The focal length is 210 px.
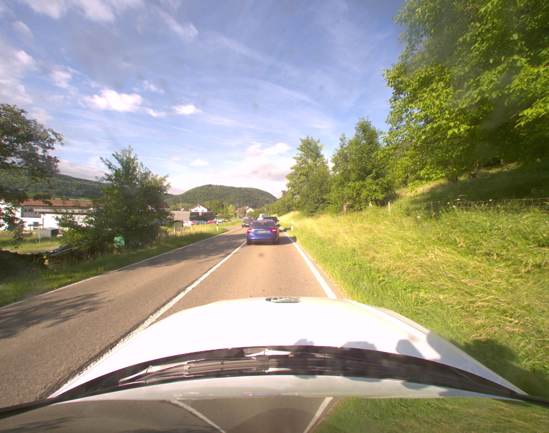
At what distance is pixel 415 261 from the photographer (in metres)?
5.01

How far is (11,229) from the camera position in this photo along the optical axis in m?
6.36

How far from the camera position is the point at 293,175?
3722 centimetres

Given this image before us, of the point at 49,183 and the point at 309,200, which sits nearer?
the point at 49,183

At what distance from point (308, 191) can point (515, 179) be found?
21.8m

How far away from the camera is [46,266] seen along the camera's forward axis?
21.0ft

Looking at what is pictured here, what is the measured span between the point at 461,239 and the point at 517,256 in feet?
6.65

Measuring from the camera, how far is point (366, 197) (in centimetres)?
1587

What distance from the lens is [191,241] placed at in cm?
1347

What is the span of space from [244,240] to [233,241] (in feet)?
2.45

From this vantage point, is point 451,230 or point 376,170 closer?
point 451,230

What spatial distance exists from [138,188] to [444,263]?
520 inches

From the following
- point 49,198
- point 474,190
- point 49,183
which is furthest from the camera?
point 474,190

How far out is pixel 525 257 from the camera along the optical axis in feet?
12.3

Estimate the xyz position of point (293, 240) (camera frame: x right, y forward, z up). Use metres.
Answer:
(1.25, 13.33, -1.51)

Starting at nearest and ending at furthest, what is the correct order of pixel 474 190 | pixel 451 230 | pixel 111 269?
pixel 451 230 < pixel 111 269 < pixel 474 190

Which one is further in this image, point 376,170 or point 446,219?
point 376,170

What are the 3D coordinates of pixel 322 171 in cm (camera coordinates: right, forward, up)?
(674, 2921, 616)

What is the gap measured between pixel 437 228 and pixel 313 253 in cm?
399

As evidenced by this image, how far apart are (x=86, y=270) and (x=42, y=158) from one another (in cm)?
502

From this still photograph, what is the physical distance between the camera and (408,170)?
25.8 ft

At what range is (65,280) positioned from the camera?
5421 millimetres

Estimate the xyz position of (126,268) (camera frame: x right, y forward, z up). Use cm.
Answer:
(-457, 672, -158)
